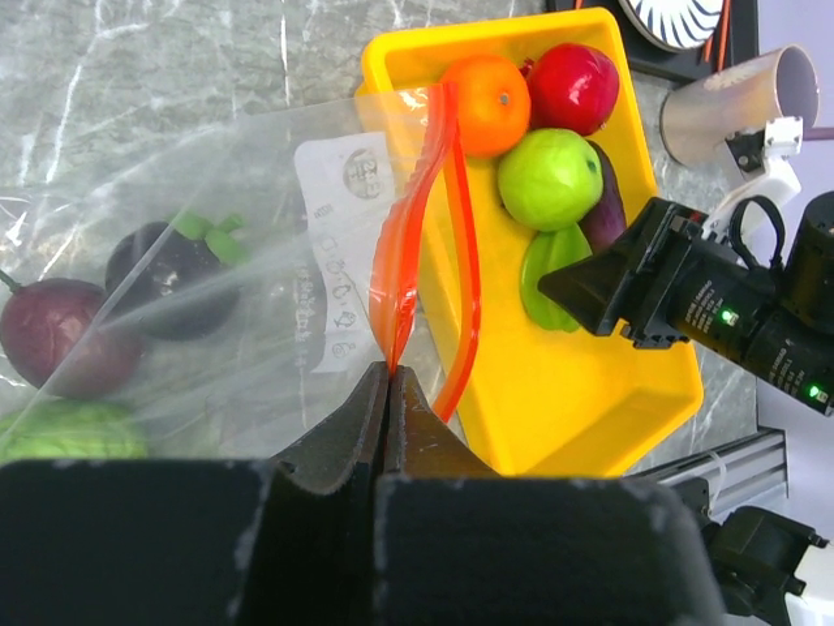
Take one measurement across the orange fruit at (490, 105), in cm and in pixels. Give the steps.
Actual span ≈ 7.0 cm
Edges: (475, 56), (505, 150)
Span in pixels = √((505 - 475)² + (150 - 56)²) = 99 px
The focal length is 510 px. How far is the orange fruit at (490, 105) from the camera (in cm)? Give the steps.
Distance from the camera = focal length × actual span / span in pixels = 510 × 7.0 / 99 = 36.1 cm
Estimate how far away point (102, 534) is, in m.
0.031
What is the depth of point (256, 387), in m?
0.340
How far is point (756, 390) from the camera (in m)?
0.696
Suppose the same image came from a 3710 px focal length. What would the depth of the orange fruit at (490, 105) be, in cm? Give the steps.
Distance from the camera = focal length × actual span / span in pixels = 3710 × 7.0 / 99 = 262.3 cm
